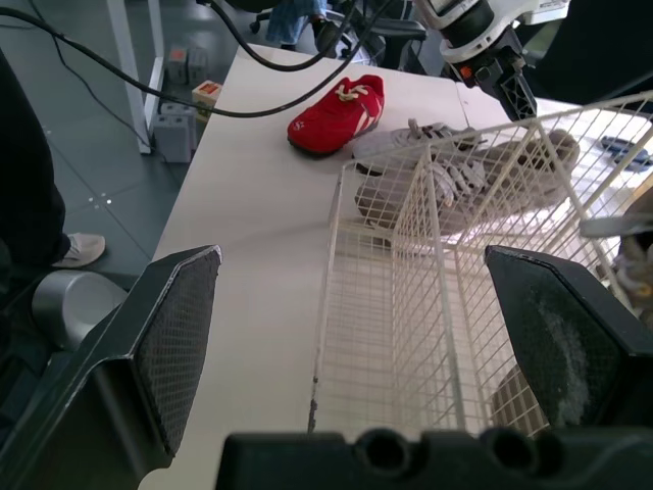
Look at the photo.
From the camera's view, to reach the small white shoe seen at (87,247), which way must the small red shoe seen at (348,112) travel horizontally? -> left
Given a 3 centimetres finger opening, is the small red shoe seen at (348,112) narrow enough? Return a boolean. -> False
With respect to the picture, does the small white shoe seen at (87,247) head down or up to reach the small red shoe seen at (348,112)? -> up
